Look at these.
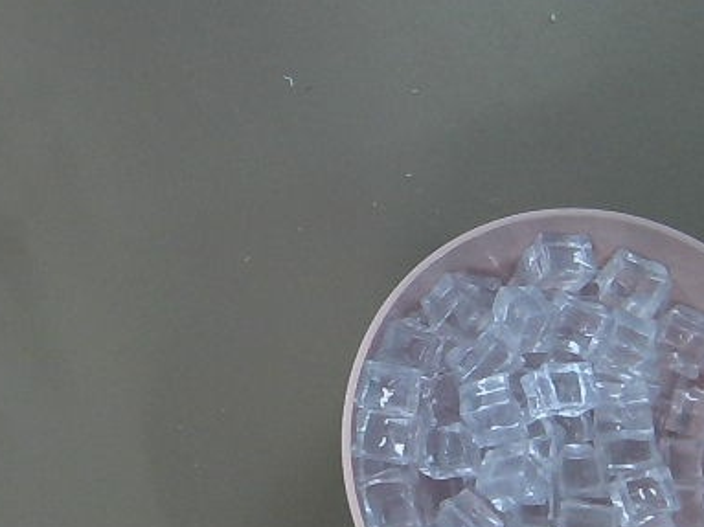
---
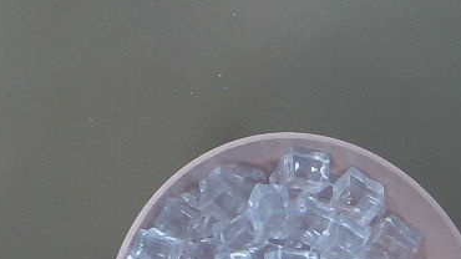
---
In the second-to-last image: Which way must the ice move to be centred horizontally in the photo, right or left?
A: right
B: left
B: left
